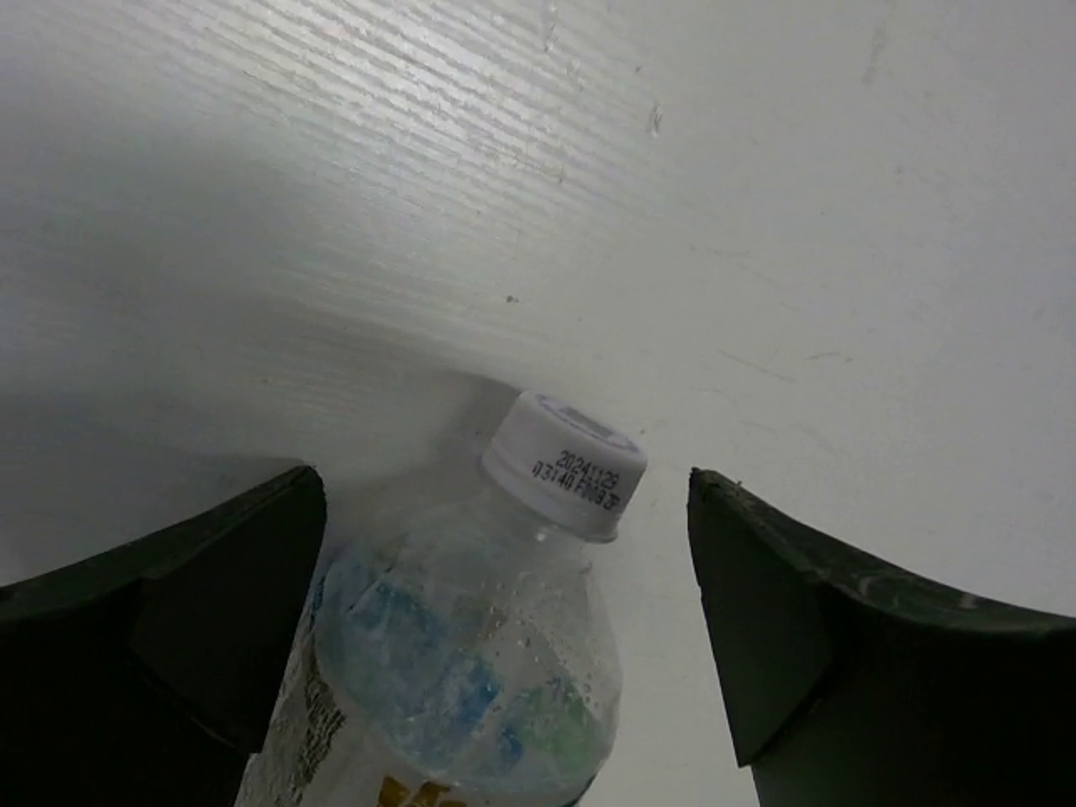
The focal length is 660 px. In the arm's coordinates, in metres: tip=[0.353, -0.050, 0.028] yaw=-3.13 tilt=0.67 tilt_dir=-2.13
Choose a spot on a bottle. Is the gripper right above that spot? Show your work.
Bottle: at (454, 680)
Spot straight below the gripper: (477, 456)
Gap right in the image ≈ -0.021 m
Gap up in the image ≈ -0.021 m
Image right, in the arm's axes = (cos(yaw), sin(yaw)) = (cos(-3.13), sin(-3.13)) = (-1.000, -0.012)
Image up, in the arm's axes = (-sin(yaw), cos(yaw)) = (0.012, -1.000)
Move = gap right × image right + gap up × image up = -0.021 × (-1.000, -0.012) + (-0.021) × (0.012, -1.000) = (0.021, 0.021) m
Goal = tip + move = (0.353, -0.050) + (0.021, 0.021) = (0.374, -0.029) m
Distance to move = √(0.021² + 0.021²) = 0.030 m
Lined up (within 0.02 m)? 0.030 ≥ 0.02, so no
